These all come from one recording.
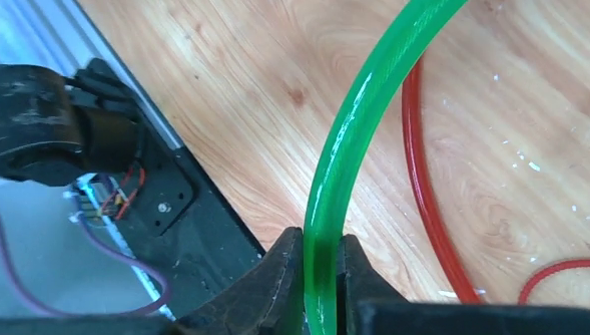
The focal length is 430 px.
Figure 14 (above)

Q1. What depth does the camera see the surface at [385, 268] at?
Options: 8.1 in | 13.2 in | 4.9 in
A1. 13.2 in

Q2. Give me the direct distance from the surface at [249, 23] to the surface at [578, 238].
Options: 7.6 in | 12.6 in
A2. 12.6 in

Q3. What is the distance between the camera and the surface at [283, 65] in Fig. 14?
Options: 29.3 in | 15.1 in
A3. 15.1 in

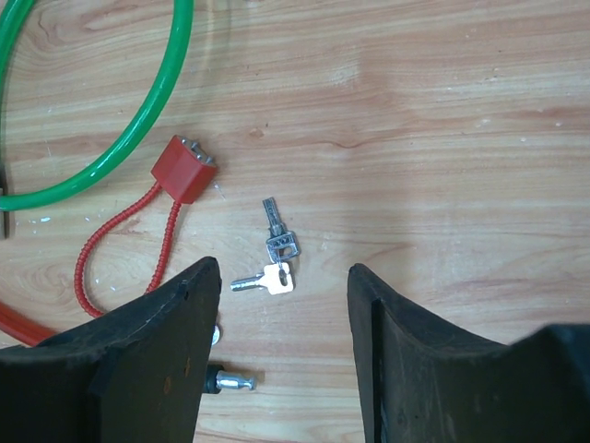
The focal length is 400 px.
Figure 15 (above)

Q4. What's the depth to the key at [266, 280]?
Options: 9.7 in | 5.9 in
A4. 9.7 in

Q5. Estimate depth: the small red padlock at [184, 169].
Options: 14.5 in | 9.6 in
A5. 9.6 in

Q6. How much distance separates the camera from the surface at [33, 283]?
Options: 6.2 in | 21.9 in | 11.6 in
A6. 11.6 in

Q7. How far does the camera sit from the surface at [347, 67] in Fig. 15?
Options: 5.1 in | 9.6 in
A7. 9.6 in

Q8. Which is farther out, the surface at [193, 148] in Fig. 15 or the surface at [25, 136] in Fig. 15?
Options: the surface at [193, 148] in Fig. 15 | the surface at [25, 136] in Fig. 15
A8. the surface at [25, 136] in Fig. 15

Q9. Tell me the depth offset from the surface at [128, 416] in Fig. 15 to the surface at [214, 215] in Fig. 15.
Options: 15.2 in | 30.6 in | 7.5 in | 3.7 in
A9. 7.5 in

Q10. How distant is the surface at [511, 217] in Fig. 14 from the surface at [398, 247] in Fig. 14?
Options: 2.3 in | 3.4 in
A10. 3.4 in

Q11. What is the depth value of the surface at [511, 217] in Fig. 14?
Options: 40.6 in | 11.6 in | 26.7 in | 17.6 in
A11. 11.6 in

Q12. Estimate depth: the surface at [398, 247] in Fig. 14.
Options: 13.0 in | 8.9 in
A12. 13.0 in

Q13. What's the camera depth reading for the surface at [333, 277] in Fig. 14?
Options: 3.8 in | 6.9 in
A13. 3.8 in

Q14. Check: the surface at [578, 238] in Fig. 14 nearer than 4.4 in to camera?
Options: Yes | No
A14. No

